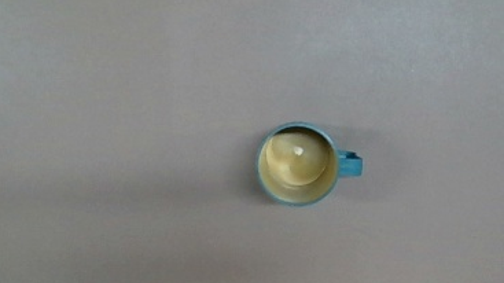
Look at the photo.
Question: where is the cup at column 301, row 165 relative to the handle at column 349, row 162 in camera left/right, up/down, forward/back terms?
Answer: left by 52 mm, down by 1 mm and forward by 26 mm

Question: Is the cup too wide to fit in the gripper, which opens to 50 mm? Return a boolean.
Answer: true

